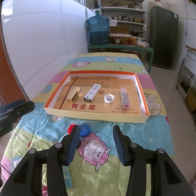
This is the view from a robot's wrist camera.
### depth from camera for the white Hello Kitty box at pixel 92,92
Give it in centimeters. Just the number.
30.7

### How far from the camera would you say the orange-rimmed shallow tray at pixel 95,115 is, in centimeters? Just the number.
22.7

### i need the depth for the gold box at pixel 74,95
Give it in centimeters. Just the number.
29.8

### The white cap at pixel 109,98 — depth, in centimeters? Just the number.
29.6

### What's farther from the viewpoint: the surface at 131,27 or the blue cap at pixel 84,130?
surface at 131,27

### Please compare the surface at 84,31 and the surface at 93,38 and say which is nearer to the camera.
surface at 84,31

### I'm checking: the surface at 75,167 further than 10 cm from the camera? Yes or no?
Yes

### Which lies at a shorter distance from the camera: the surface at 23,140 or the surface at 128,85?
surface at 23,140

